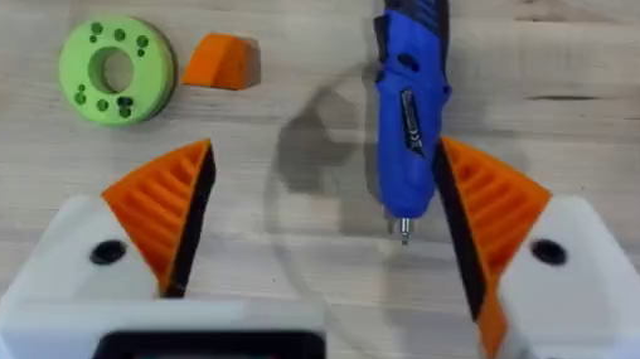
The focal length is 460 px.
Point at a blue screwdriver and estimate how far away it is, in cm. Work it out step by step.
Pixel: (412, 87)
Edge pixels: (377, 91), (450, 90)
Apparent size = √((450 − 377)² + (91 − 90)²) = 73 px
Physical size ≈ 5.4 cm
Depth = focal length × physical size / apparent size = 460 × 5.4 / 73 = 34.0 cm
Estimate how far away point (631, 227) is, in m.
0.364
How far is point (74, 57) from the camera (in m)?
0.366
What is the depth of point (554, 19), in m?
0.359
